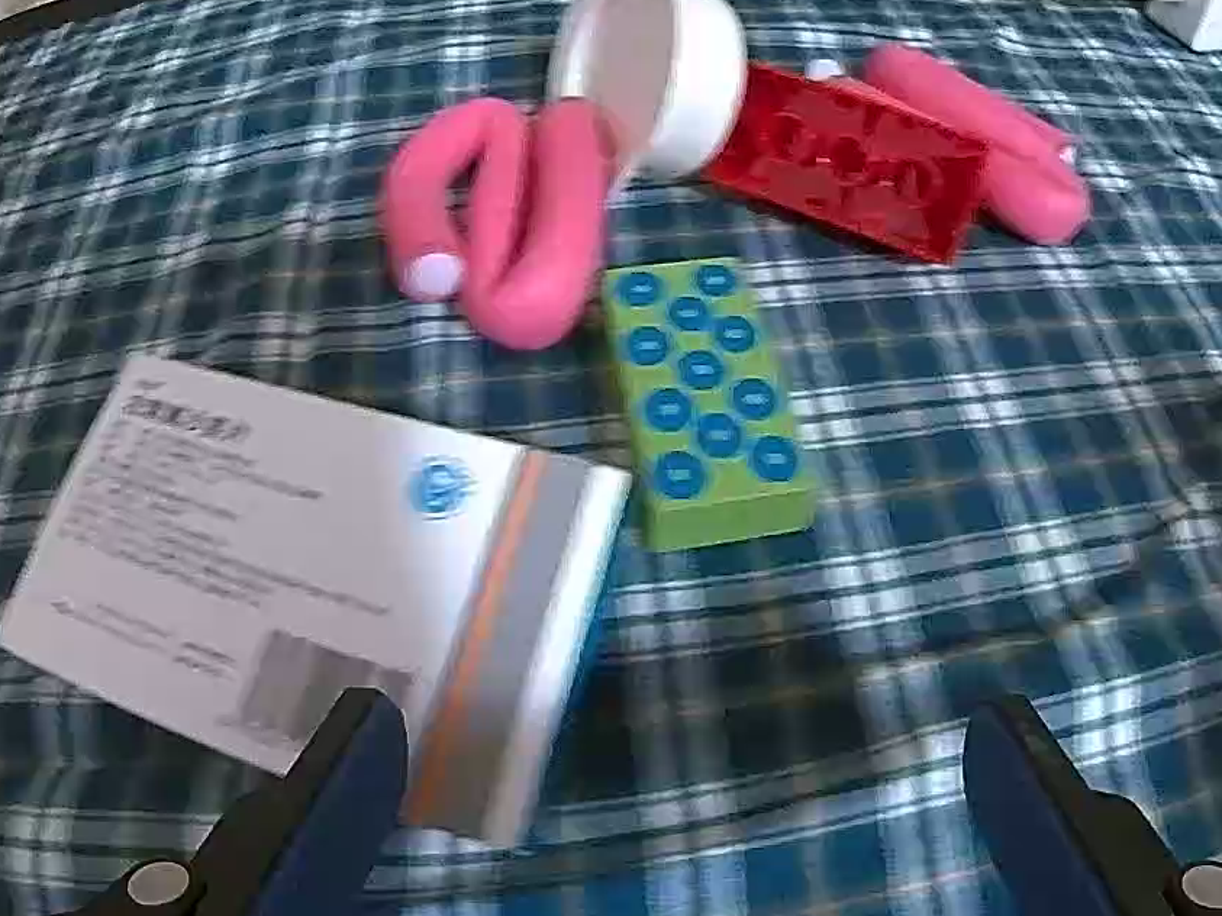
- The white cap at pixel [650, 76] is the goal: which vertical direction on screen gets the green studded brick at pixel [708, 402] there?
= up
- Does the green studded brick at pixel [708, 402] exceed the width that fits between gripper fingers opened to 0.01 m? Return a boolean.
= true
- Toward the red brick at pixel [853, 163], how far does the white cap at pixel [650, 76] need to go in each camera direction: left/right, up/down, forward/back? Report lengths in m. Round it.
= right 0.05, then down 0.02, then forward 0.01
